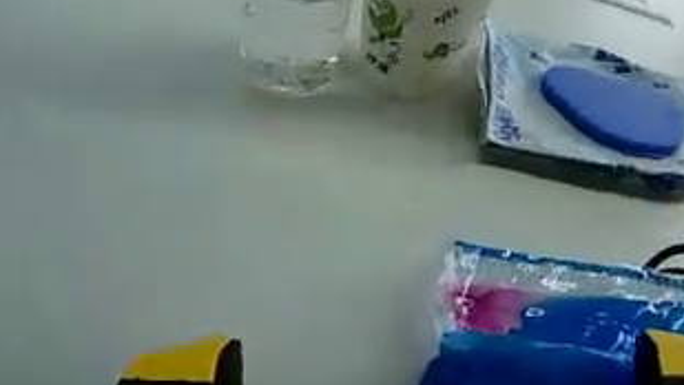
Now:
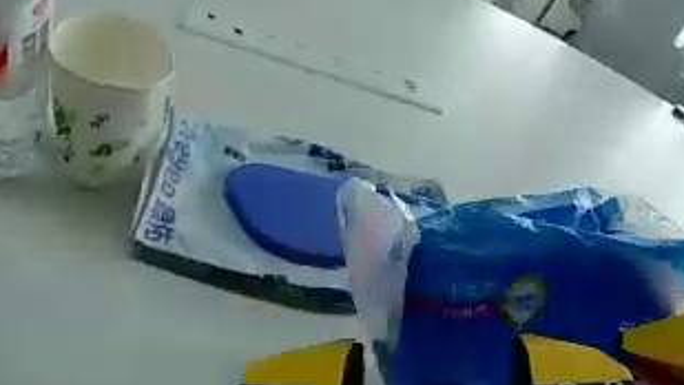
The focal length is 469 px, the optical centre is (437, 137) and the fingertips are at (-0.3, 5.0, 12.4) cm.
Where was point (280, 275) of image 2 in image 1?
[627, 164]
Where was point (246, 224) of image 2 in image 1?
[577, 121]
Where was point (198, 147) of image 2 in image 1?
[509, 52]
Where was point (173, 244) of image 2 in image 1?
[524, 142]
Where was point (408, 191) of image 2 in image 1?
out of view
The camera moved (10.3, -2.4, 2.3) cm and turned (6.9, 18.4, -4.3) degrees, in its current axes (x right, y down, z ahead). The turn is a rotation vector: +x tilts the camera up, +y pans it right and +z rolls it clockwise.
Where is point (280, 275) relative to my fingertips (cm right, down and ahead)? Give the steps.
Same point in image 1: (627, 164)
Lens distortion: too large to triangulate
Depth by eye ≈ 23.3 cm
Right of the camera ≈ -8.4 cm
Down from the camera ≈ 7.4 cm
From the fingertips = (right, down, depth) - fingertips = (-8.4, 7.4, 23.3) - (-0.3, 5.0, 12.4) = (-8.1, 2.4, 10.9) cm
Between the fingers? no
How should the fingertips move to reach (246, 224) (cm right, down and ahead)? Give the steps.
Same point in image 1: (577, 121)
Lens distortion: too large to triangulate
Depth by eye ≈ 25.1 cm
Right of the camera ≈ -11.0 cm
Down from the camera ≈ 5.0 cm
From the fingertips = (right, down, depth) - fingertips = (-11.0, 5.0, 25.1) - (-0.3, 5.0, 12.4) = (-10.7, 0.0, 12.7) cm
Between the fingers? no
